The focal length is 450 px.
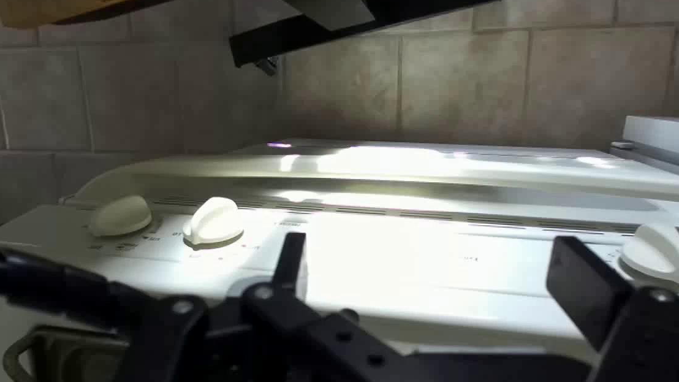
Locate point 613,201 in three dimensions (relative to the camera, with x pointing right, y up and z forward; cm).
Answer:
(22.3, -0.9, 36.5)

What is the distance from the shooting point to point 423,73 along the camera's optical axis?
815 millimetres

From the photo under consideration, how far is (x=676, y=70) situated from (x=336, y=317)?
0.874 meters

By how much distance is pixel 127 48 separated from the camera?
917 millimetres

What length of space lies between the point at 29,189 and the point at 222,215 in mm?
915

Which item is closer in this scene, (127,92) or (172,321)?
(172,321)

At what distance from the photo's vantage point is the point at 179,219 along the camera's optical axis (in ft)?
1.306

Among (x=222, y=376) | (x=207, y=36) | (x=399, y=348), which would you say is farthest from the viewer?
(x=207, y=36)

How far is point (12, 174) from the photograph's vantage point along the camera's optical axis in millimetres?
1040

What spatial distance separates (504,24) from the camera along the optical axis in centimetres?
77.5

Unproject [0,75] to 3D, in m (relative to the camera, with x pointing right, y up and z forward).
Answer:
(-0.734, 0.251, 0.991)

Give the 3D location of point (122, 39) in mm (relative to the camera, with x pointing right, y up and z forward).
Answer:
(-434, 303, 915)

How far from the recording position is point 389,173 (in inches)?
16.96

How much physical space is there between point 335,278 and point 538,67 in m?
0.637

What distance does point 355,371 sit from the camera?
0.080 m

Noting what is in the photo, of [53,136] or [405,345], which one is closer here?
[405,345]

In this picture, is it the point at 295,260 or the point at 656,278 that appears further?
the point at 656,278

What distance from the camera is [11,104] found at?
3.284ft

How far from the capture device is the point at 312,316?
0.336 feet

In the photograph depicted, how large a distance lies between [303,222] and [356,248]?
0.213 ft

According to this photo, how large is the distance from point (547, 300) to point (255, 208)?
0.838 feet

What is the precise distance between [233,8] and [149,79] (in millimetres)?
230

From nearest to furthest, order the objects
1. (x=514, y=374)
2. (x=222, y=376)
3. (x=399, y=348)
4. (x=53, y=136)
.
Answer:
(x=514, y=374) < (x=222, y=376) < (x=399, y=348) < (x=53, y=136)
